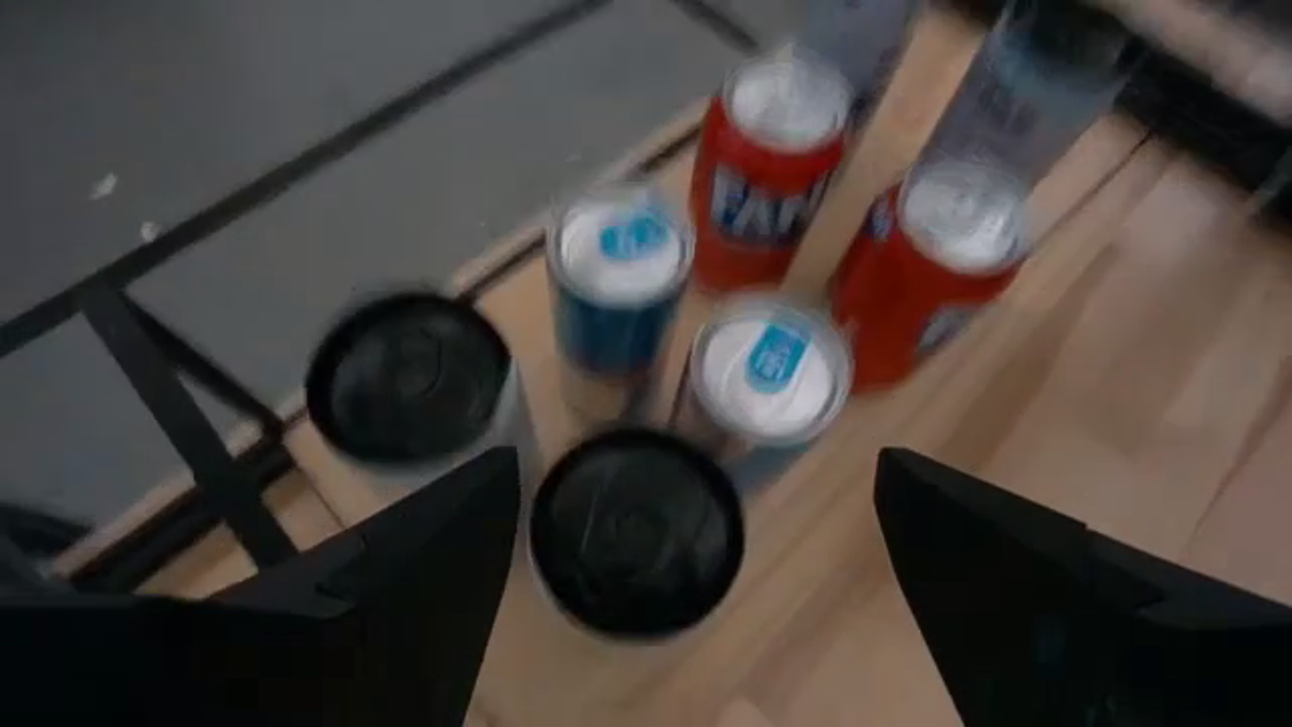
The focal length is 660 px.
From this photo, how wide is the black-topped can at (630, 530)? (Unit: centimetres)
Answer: The black-topped can at (630, 530): about 5.3 cm.
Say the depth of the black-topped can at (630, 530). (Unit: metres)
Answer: 0.161 m.
